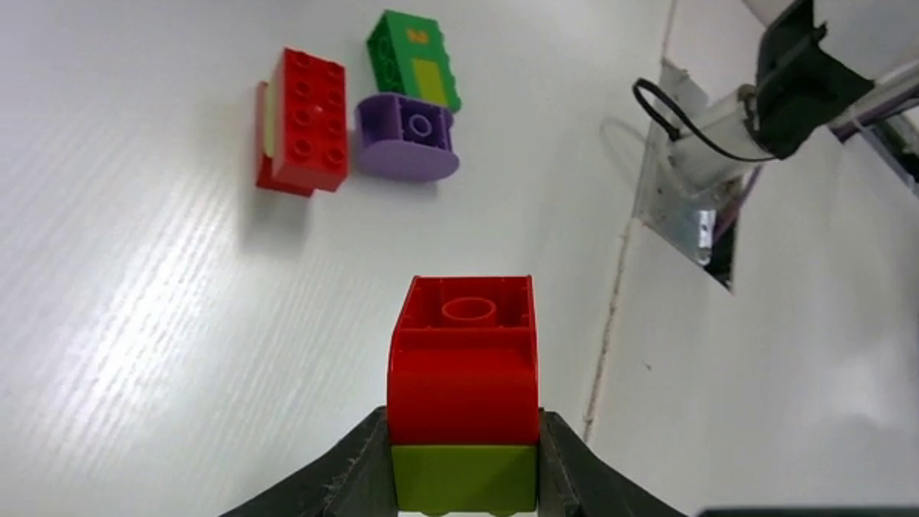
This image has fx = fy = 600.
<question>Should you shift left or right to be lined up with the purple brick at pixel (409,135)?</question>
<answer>left</answer>
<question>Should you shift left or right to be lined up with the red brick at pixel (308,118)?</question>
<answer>left</answer>
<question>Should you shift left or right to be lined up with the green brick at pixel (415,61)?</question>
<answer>left</answer>
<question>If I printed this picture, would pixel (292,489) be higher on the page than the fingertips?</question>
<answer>no</answer>
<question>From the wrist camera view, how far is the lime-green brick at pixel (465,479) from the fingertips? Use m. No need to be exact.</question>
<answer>approximately 0.02 metres</answer>
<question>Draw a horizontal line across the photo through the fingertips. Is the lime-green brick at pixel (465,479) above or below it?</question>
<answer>below</answer>
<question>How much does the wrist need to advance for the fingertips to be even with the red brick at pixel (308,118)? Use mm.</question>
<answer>approximately 187 millimetres</answer>
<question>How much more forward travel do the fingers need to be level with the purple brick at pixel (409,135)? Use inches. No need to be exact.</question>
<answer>approximately 9 inches</answer>
